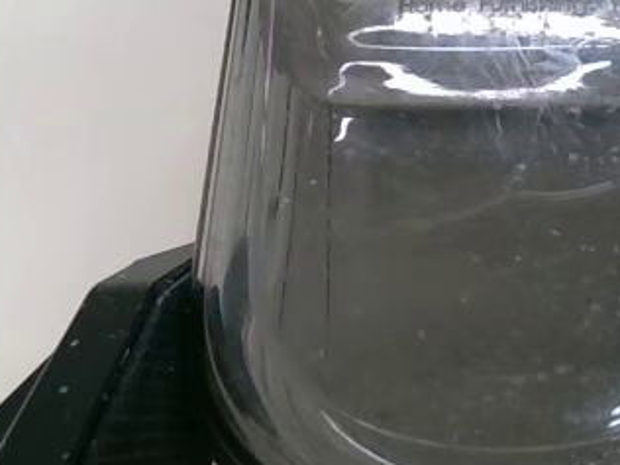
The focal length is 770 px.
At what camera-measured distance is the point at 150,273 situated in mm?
84

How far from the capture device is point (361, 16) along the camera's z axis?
9.1 centimetres

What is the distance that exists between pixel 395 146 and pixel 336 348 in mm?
23

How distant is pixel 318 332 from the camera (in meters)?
0.079

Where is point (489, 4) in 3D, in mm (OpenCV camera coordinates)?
(21, -27, 88)

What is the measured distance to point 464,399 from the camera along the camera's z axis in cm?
7.5

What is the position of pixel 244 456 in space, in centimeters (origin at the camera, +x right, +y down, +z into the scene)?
(-0.6, 2.2, 7.7)

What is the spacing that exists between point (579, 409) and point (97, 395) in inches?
1.74

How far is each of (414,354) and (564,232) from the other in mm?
20

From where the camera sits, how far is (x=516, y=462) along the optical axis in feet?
0.236

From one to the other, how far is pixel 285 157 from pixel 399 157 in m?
0.013

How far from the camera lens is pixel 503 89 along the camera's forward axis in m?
0.084

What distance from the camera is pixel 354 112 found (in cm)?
8.7

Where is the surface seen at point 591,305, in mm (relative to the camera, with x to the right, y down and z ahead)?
(29, 7, 75)

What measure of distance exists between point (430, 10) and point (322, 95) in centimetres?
1.6

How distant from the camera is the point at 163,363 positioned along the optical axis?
0.249 ft

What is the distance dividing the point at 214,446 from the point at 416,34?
5.1cm

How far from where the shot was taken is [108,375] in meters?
0.067
